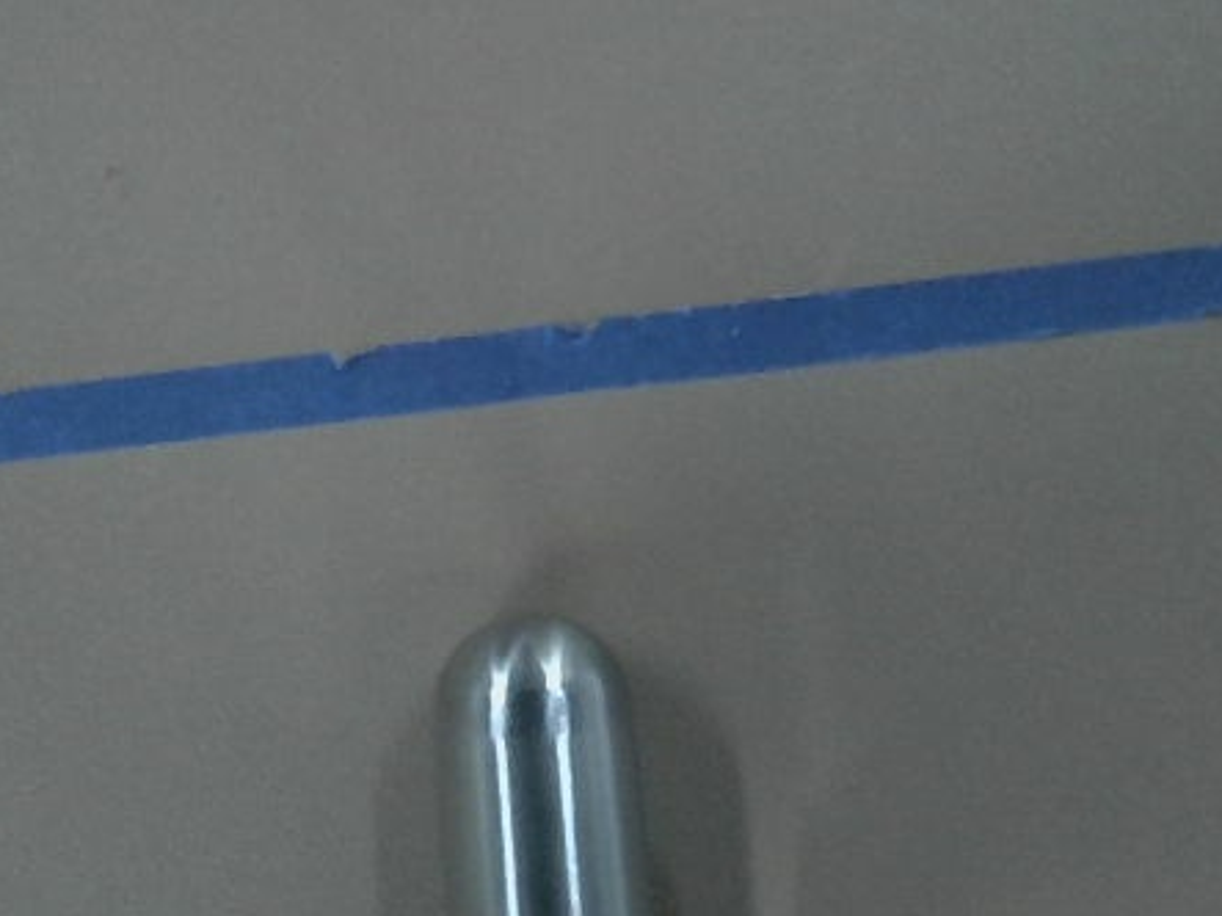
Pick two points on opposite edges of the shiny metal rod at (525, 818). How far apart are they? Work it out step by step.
True size ≈ 2.4 cm
Edge pixels: (447, 825), (639, 810)
Size in pixels = sqrt((639 - 447)^2 + (825 - 810)^2) = 193 px
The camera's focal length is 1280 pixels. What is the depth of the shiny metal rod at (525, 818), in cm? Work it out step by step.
Distance from the camera = focal length * true size / size in pixels = 1280 * 2.4 / 193 = 15.9 cm
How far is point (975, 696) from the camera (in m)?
0.165
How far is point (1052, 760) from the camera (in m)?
0.164
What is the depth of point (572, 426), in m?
0.171
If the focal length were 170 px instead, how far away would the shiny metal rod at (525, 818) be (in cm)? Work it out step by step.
Distance from the camera = focal length * true size / size in pixels = 170 * 2.4 / 193 = 2.1 cm
